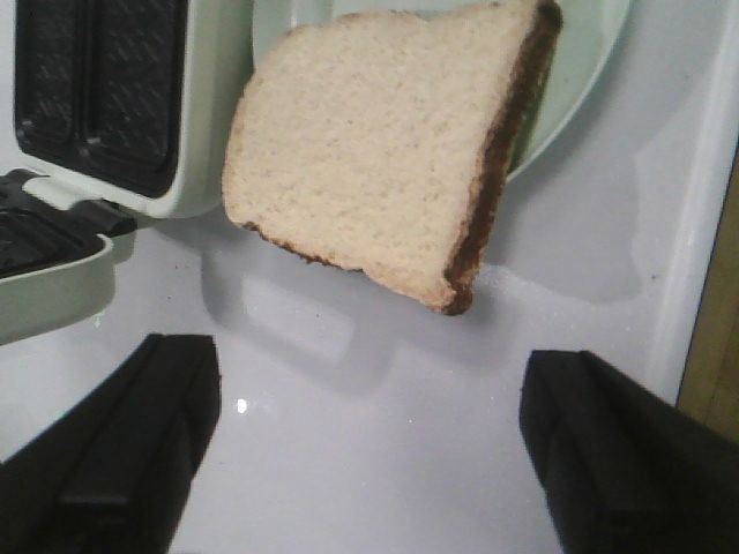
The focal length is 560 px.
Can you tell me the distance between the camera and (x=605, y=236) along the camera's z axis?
190 mm

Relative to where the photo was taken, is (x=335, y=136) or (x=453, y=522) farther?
(x=453, y=522)

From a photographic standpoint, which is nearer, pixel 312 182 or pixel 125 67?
pixel 312 182

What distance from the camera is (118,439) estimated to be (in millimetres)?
77

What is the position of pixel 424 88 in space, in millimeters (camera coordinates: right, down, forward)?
(19, -58, 200)

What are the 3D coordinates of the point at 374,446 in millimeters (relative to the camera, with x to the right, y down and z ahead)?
(2, 94, 274)

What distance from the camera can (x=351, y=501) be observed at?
0.947ft

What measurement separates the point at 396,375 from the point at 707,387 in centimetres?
12.7

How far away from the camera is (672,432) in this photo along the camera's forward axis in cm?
7.6

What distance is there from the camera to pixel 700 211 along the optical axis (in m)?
0.171

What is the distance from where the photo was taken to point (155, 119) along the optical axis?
29.2 cm

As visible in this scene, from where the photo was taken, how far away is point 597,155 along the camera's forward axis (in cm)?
19.0

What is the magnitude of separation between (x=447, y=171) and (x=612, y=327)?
0.076 metres

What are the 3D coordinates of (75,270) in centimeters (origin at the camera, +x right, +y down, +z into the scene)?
(-12.6, 0.8, 24.3)

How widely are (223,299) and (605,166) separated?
0.245 m

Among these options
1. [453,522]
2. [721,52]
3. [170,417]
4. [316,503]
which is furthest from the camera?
[316,503]

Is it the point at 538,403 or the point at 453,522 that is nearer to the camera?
the point at 538,403

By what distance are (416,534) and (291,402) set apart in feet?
0.318

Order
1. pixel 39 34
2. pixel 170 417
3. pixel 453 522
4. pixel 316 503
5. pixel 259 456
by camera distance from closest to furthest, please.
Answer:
pixel 170 417, pixel 453 522, pixel 316 503, pixel 259 456, pixel 39 34

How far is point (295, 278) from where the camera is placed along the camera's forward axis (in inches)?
12.09

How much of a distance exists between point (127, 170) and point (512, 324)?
0.720ft

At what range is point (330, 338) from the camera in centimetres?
29.1

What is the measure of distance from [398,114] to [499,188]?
0.157 feet
